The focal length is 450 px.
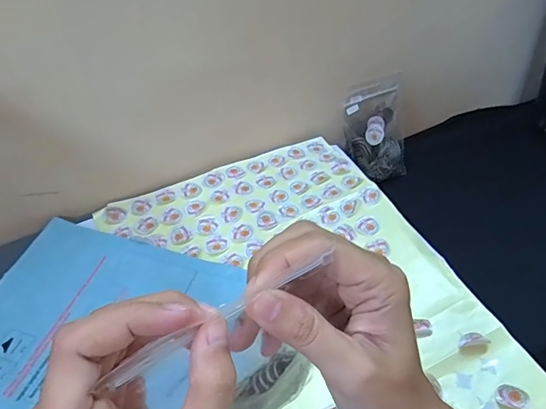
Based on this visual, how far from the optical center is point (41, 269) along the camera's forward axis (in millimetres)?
498

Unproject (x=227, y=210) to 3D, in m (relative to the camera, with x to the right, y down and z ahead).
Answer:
(-0.054, 0.009, 0.552)

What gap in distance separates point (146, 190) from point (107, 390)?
1.513 ft

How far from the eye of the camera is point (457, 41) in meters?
0.892

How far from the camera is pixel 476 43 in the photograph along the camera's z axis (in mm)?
866

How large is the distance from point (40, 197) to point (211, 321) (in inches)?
17.47

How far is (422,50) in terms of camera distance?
939 mm

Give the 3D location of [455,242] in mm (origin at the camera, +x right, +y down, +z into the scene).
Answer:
(394, 84, 943)

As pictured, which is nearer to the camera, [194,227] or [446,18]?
[194,227]

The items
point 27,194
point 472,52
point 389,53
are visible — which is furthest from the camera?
point 389,53

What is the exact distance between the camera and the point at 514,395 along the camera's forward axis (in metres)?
0.382

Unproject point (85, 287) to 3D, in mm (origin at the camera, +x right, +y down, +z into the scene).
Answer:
(-197, 90, 475)

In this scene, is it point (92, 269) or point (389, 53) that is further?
point (389, 53)

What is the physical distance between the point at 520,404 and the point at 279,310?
335 millimetres

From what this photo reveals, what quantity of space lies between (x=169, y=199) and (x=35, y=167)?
148 mm

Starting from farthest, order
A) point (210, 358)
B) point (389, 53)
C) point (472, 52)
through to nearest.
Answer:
point (389, 53) > point (472, 52) > point (210, 358)

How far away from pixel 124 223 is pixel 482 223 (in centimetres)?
69.5

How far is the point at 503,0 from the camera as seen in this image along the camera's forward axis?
795mm

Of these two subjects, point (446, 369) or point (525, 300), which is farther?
point (525, 300)

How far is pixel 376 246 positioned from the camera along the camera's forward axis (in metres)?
0.504

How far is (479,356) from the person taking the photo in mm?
414

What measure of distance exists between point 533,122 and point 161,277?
0.725 meters

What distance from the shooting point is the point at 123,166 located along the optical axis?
575 millimetres
